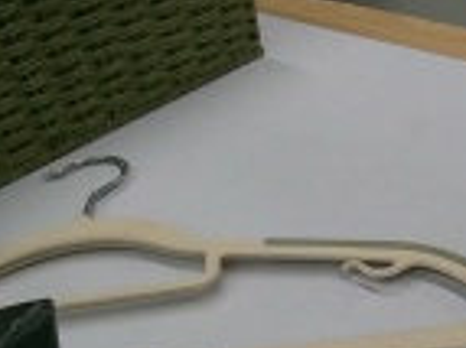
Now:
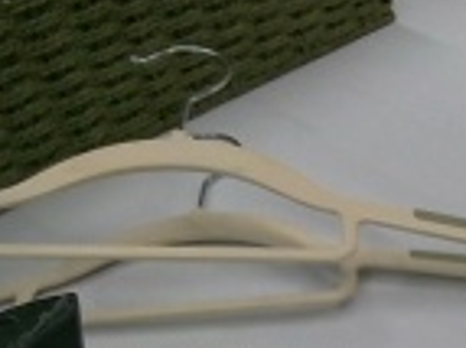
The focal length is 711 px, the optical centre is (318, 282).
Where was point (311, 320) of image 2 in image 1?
[181, 304]
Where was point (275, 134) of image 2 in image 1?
[155, 156]
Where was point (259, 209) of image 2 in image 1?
[139, 219]
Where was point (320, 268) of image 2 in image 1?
[191, 262]
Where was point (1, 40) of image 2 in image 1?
out of view
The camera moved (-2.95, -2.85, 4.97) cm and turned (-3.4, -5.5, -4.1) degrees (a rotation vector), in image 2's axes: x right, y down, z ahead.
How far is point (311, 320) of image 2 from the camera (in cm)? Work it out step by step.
Same point in image 1: (181, 304)
Lens distortion: small
Without the rotation = (181, 304) rotated by (3.4, 5.5, 4.1) degrees = (251, 254)
Shift in y = 254 − 320 = -66 px
Pixels from centre = 254 − 282 = -28 px
Depth = (focal length × move down − pixels from centre × move ahead) ÷ shift = (711 × (-2.85) − (-28) × 4.97) ÷ (-66) = (-2026.35 − (-139.16)) ÷ (-66) = -1887.19 ÷ (-66) = 28.6 cm
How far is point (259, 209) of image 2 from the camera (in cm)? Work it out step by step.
Same point in image 1: (139, 219)
Lens distortion: small
Without the rotation = (139, 219) rotated by (3.4, 5.5, 4.1) degrees = (215, 168)
Shift in x = 215 − 259 = -44 px
Pixels from centre = 215 − 318 = -103 px
Depth = (focal length × move right − pixels from centre × move ahead) ÷ shift = (711 × (-2.95) − (-103) × 4.97) ÷ (-44) = (-2097.45 − (-511.91)) ÷ (-44) = -1585.54 ÷ (-44) = 36.0 cm
